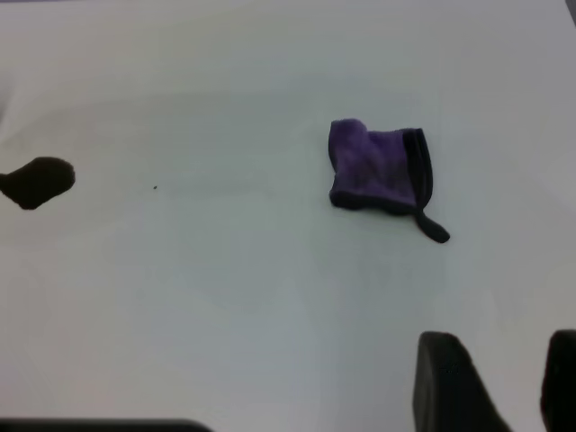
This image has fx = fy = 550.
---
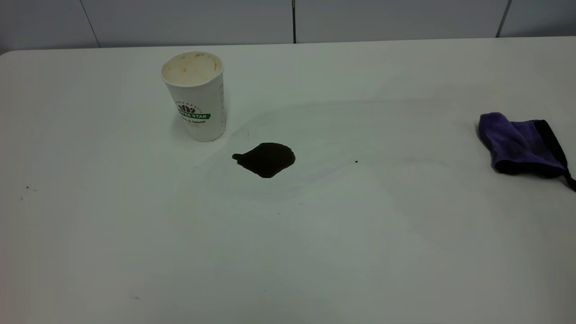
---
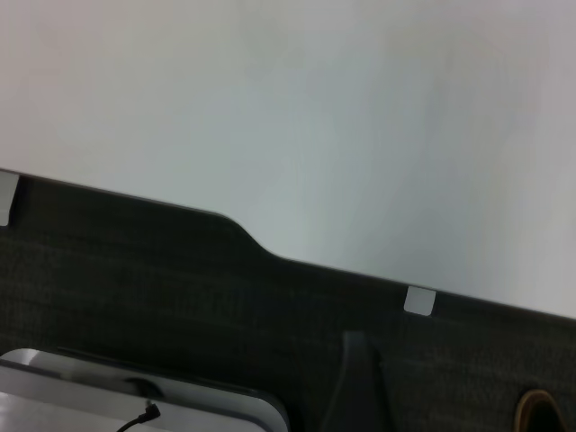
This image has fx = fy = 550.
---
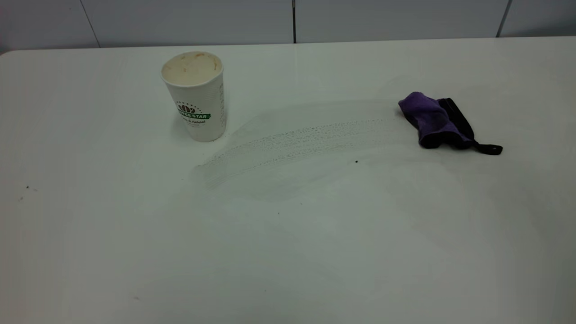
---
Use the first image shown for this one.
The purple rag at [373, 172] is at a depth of 57 cm.
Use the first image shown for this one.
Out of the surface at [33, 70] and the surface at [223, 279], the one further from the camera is the surface at [33, 70].
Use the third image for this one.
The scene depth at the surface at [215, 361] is 130 cm.
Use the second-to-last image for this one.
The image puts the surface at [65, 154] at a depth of 46 cm.
